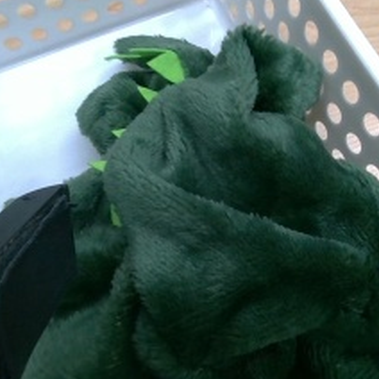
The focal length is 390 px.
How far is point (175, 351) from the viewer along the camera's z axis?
0.103 meters

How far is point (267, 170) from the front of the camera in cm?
10.7

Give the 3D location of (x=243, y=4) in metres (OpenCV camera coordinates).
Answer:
(0.027, -0.090, 0.186)

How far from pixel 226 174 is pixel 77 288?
64mm

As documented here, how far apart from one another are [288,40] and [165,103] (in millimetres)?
70

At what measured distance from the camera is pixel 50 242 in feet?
0.269

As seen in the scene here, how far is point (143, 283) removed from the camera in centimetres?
9.9

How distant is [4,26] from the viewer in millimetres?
185

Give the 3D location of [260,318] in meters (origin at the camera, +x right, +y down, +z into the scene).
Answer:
(0.018, 0.034, 0.102)

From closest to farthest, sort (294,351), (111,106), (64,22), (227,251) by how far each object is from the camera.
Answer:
1. (227,251)
2. (294,351)
3. (111,106)
4. (64,22)

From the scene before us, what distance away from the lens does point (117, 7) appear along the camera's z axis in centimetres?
20.2

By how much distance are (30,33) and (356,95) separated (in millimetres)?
158

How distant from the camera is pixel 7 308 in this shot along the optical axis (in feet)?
0.217

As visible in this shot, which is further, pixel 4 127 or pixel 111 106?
pixel 4 127

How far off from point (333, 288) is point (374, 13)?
18.4 cm

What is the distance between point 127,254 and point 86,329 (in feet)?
0.080

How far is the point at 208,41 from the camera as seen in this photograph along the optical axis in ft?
0.698

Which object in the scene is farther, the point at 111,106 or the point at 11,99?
the point at 11,99

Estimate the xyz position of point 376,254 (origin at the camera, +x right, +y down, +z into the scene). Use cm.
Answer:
(5.4, 1.9, 11.3)

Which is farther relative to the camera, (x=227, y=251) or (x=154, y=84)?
(x=154, y=84)

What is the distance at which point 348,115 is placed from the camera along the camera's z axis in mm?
143

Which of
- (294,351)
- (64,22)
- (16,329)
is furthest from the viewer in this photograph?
(64,22)

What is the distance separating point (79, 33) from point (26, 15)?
0.029 m
